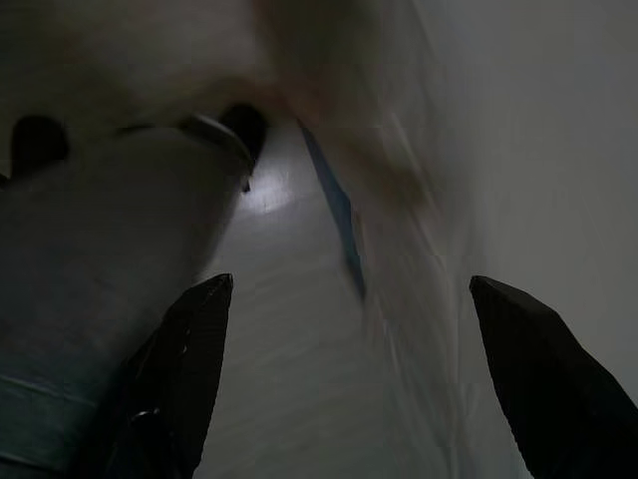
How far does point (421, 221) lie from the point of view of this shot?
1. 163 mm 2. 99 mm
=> 1
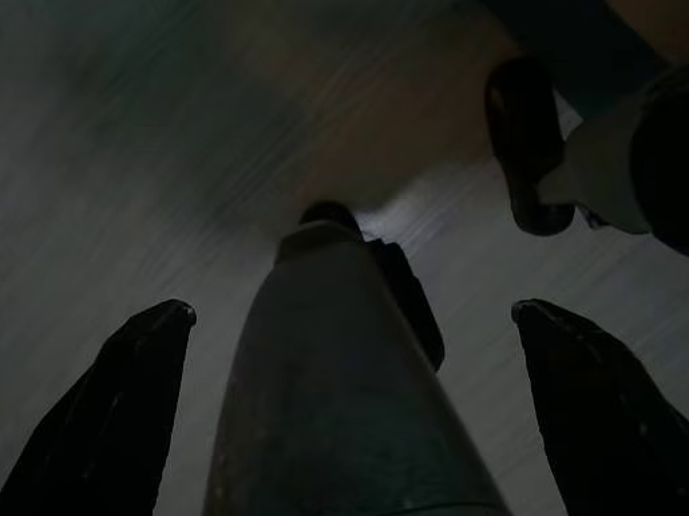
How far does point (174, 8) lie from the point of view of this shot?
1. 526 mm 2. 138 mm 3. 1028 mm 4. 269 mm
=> 1
